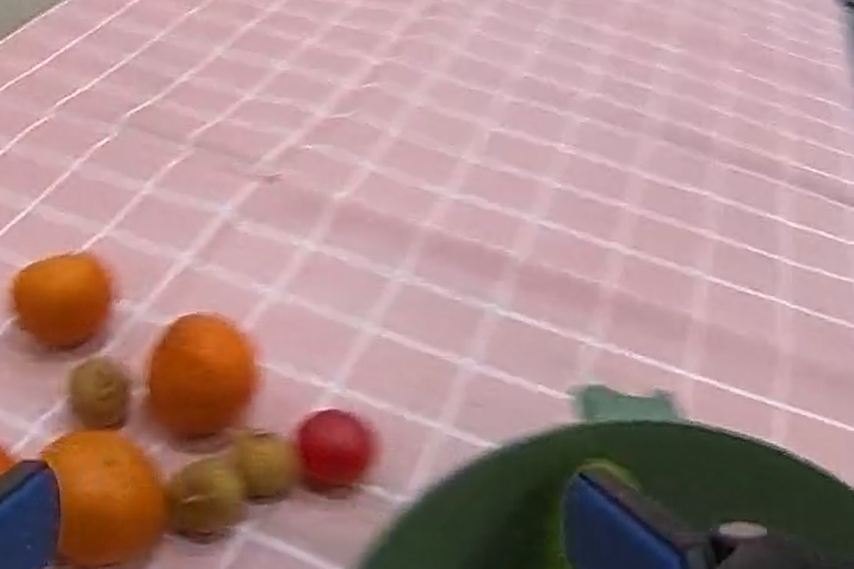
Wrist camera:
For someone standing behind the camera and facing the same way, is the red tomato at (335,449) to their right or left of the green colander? Left.
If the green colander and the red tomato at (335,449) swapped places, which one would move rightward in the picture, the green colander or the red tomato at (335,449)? The red tomato.
